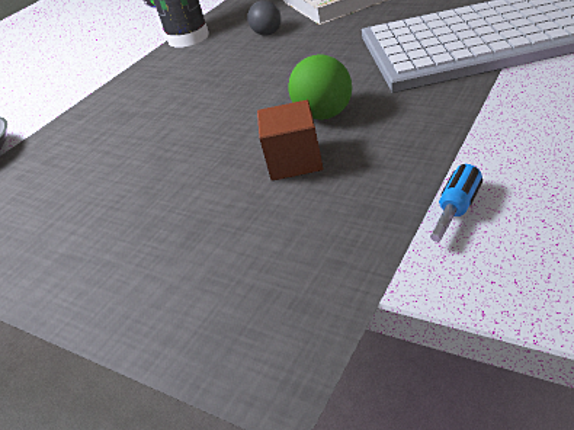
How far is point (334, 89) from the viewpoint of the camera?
1.543 ft

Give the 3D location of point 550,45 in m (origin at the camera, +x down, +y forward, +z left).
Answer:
(-0.160, 0.504, -0.247)

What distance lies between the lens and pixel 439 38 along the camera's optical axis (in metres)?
0.551

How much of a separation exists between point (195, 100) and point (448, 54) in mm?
257

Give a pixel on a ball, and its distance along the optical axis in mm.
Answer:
(263, 18), 645 mm

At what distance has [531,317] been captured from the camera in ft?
1.018

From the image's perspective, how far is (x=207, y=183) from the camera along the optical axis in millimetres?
468

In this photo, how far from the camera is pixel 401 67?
0.519 metres

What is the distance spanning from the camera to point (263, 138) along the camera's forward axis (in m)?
0.426

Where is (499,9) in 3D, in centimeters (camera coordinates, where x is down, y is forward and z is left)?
(-21.9, 57.4, -22.6)

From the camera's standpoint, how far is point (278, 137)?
426 millimetres

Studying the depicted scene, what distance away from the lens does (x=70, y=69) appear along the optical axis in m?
0.704
